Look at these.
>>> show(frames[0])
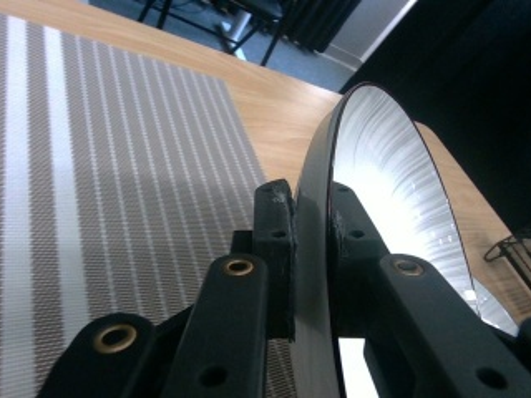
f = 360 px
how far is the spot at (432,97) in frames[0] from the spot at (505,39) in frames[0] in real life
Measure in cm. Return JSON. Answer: {"answer_cm": 31.7}
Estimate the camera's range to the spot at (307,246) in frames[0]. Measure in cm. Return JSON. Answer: {"answer_cm": 9.1}
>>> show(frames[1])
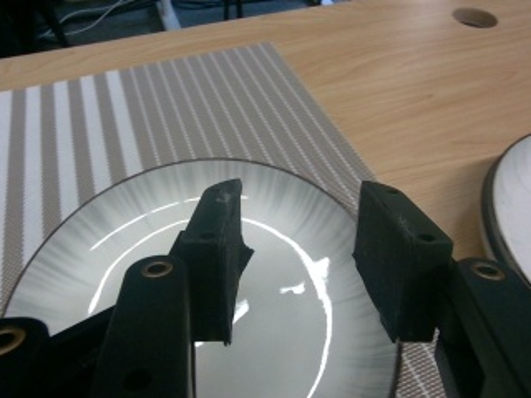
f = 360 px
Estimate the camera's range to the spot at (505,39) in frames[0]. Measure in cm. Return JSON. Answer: {"answer_cm": 131.7}
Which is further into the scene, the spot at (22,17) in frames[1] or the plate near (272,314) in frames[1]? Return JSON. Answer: {"answer": "spot at (22,17) in frames[1]"}
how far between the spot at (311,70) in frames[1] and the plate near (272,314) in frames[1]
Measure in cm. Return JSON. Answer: {"answer_cm": 24.0}
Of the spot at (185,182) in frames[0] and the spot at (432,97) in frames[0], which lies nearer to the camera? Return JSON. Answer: {"answer": "spot at (185,182) in frames[0]"}
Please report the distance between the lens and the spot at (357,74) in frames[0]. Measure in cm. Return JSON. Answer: {"answer_cm": 161.4}
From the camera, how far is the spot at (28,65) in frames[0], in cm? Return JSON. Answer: {"answer_cm": 24.5}
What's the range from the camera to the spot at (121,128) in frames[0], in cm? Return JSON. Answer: {"answer_cm": 25.7}
